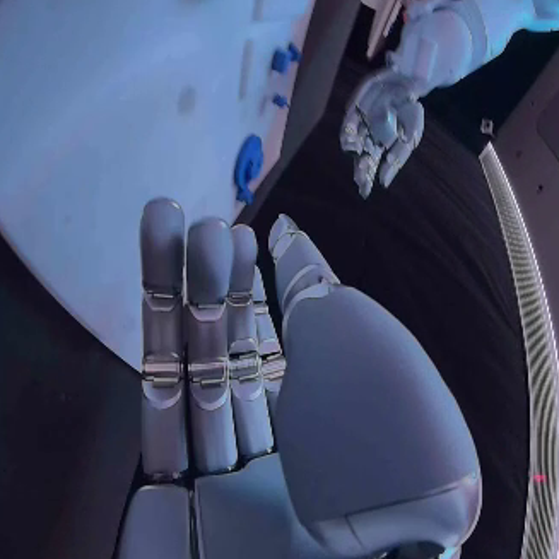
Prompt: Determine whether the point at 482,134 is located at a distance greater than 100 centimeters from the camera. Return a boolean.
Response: true

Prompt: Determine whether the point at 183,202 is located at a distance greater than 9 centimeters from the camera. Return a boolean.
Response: true

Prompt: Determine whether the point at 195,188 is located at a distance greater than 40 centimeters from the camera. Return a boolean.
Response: false

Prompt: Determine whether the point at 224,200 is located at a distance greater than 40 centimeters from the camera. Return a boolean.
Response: false

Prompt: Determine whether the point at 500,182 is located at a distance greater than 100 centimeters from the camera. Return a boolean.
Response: true

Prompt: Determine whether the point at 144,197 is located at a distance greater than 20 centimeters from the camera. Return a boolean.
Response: false

